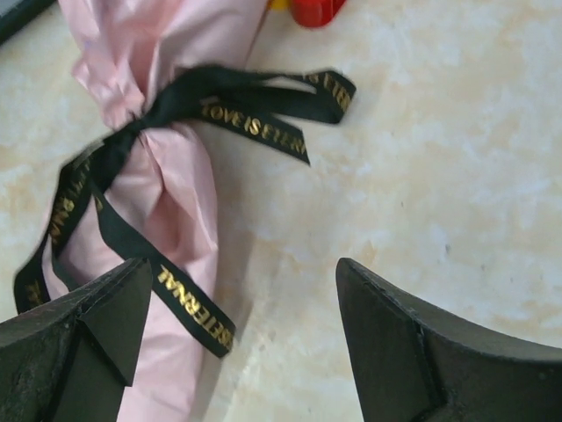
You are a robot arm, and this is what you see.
Based on this photo, what's the distance between the point at (x=320, y=159) and the point at (x=350, y=188)? (Unit: centimetres)
Answer:
3.3
Need to know the nearer one: the point at (x=350, y=338) or the point at (x=316, y=148).
Answer:
point at (x=350, y=338)
Could you estimate how far the point at (x=350, y=188) is from the camera? (Unit: centimetres)
Answer:
29.8
